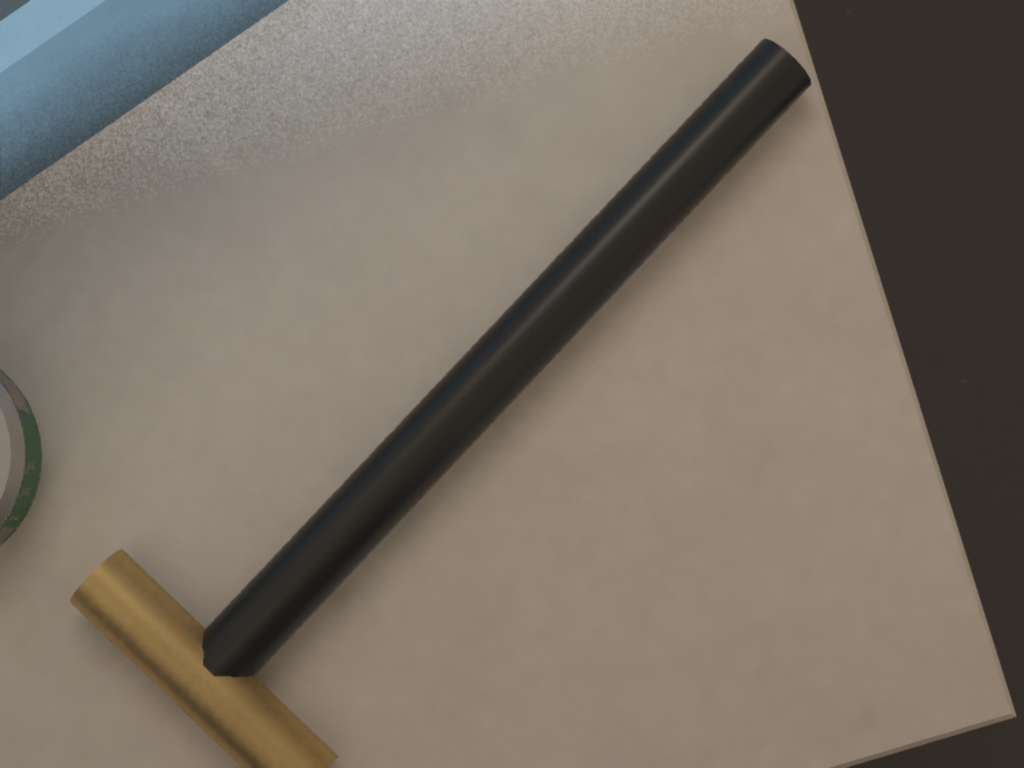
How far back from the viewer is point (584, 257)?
2.470 ft

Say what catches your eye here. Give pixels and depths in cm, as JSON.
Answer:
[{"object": "hammer", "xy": [423, 441], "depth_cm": 74.8}]

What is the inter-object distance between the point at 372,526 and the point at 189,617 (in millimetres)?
75

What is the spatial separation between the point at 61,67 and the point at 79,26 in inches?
1.09

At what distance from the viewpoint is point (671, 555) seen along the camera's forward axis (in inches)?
30.29

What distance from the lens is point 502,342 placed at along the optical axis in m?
0.751

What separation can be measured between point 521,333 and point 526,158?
7.3 centimetres

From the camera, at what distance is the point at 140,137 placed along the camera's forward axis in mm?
783

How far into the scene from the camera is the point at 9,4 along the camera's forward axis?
784 mm

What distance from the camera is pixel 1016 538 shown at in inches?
54.67

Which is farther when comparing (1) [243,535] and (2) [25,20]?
(1) [243,535]

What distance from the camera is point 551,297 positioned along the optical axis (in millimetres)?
751

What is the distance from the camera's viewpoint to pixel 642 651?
767mm

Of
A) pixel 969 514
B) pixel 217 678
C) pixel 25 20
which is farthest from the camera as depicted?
pixel 969 514

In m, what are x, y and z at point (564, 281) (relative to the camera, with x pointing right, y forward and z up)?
(0.019, 0.752, 0.037)

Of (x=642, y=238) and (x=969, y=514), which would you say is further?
(x=969, y=514)

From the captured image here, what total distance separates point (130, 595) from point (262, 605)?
0.048 meters

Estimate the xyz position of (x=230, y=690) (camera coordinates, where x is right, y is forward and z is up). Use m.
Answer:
(-0.101, 0.742, -0.110)
